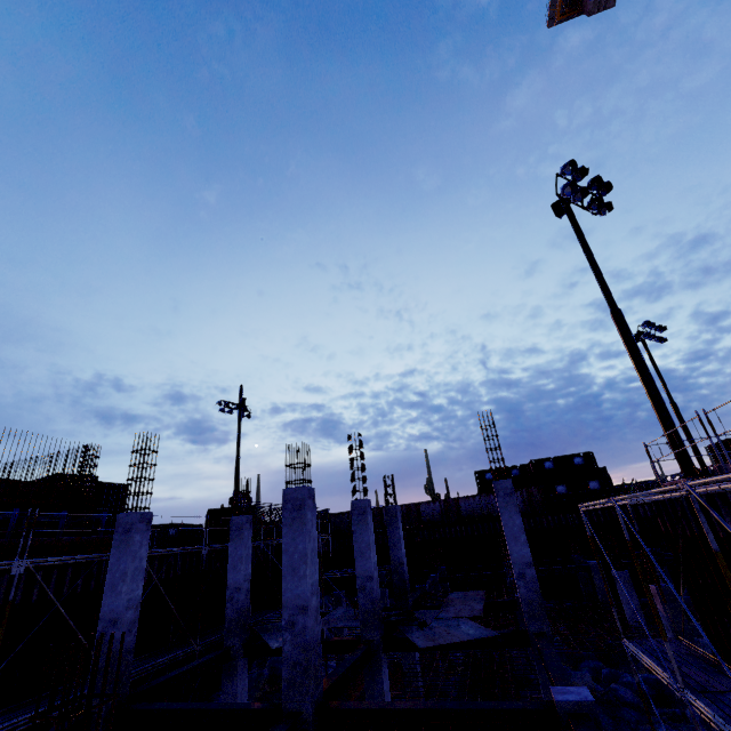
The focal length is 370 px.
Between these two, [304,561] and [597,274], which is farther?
[597,274]

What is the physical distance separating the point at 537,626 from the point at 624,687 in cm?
922

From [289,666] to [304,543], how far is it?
225cm

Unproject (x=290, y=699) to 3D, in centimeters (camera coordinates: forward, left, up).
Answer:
(715, 146, -653)

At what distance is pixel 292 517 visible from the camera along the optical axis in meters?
8.52

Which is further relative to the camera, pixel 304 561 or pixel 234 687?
pixel 234 687

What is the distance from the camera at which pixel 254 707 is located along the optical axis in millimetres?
7445

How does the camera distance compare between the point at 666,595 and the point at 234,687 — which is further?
the point at 666,595

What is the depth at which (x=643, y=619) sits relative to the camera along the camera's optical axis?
56.1 ft

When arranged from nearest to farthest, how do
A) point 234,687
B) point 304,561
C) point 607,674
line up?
point 304,561 < point 234,687 < point 607,674

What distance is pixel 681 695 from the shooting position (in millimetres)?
7887

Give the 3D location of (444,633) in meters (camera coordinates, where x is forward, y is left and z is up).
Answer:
(11.12, -2.42, -8.15)

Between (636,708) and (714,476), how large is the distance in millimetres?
14407

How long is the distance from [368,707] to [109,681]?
6115 millimetres

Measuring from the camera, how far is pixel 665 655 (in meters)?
9.91

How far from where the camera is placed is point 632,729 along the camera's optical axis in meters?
12.4

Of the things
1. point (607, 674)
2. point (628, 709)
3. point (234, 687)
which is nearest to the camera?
point (234, 687)

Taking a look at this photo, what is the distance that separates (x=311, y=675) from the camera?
285 inches

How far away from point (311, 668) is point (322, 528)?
30.7 metres

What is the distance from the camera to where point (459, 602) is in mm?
15328

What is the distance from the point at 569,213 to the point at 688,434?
1922 centimetres

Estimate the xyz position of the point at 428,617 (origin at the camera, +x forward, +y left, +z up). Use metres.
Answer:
(13.11, -2.27, -9.03)

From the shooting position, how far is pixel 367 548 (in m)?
12.5
